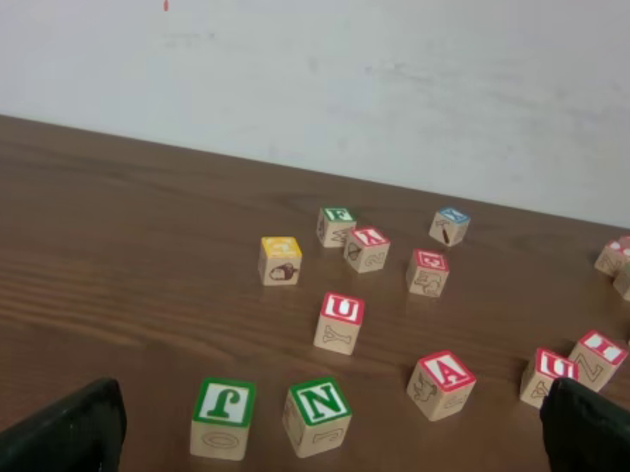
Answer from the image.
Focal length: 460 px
Before I do anything, I need to know how wide the cube at (221, 417) is. In m, please. A rough figure will do.
Answer:
0.03 m.
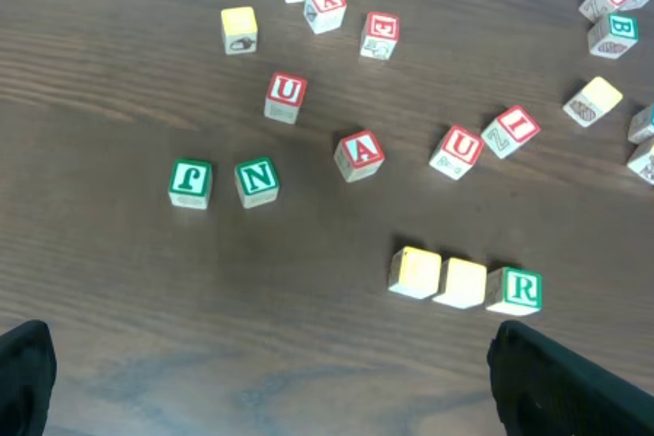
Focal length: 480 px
Before I do anything, I need to know how wide the green-lettered cube at (192, 172) is. In m, please. A rough figure will do.
Answer:
0.03 m.
